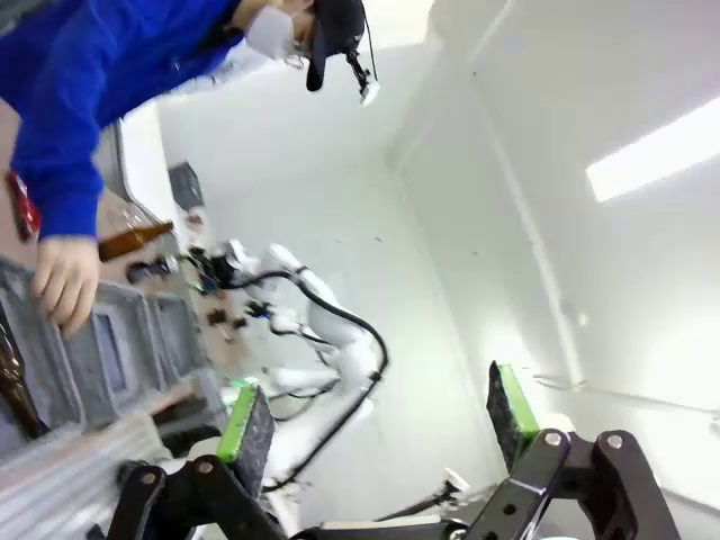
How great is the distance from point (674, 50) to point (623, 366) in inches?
61.13

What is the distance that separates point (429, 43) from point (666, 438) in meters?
2.75

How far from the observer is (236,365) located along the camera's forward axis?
8.715 feet

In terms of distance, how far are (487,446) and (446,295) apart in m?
1.70

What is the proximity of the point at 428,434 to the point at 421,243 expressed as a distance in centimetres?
193.4

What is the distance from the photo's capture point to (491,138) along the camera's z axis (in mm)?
2312

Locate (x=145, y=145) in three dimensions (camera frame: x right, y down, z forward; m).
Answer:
(-0.868, -0.528, 1.434)

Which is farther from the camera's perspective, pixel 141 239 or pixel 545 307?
pixel 545 307

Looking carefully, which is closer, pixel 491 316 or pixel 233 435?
pixel 233 435

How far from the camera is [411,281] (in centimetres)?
398.5

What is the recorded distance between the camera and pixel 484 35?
1.96 metres

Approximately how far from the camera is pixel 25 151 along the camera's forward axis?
34.5cm

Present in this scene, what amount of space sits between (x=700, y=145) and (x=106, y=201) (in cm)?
190.3

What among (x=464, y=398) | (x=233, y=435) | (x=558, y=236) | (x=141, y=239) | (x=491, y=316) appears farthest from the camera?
(x=464, y=398)

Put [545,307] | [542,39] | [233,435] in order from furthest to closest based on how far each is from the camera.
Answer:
[545,307], [542,39], [233,435]

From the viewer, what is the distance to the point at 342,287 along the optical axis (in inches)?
154.14

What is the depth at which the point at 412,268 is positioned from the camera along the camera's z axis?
399.7 centimetres

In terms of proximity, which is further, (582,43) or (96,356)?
(582,43)

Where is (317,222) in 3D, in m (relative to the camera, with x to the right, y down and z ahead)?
(-0.415, -0.528, 3.941)

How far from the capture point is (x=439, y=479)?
385.6cm

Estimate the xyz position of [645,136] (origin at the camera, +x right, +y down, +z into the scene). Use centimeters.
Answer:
(114.2, -56.0, 128.7)

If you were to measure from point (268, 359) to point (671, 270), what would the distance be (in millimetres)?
3260

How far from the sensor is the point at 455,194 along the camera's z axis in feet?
10.02
